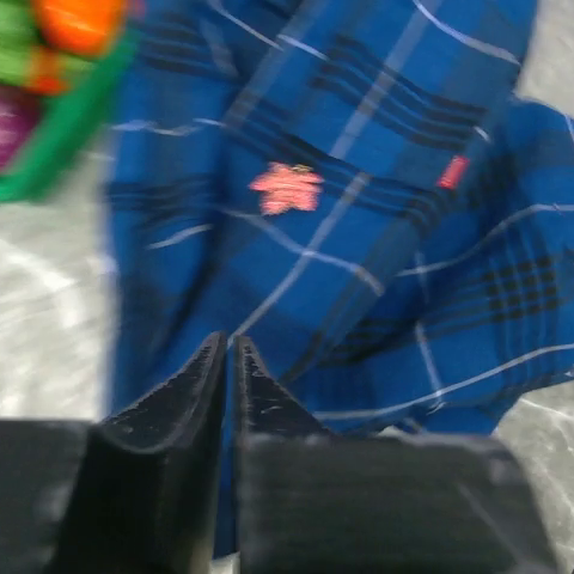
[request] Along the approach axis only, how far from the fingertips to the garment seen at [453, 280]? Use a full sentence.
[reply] The forward offset of the garment seen at [453, 280] from the gripper's fingertips along the tool axis is 0.120 meters.
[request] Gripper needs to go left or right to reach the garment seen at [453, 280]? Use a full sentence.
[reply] Relative to the gripper, the garment seen at [453, 280] is on the right.
